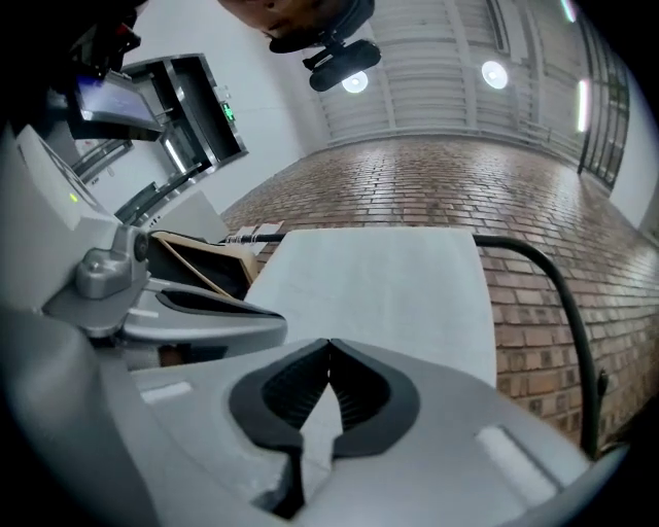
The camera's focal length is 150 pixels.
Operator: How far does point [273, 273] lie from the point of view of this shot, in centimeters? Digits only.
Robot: 30.2
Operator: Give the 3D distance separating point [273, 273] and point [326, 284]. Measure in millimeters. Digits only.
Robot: 123
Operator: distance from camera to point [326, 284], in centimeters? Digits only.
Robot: 24.6
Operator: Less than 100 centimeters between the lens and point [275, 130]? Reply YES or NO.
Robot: NO
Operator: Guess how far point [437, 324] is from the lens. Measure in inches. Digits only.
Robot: 6.1
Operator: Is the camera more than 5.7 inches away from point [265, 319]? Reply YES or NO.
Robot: NO
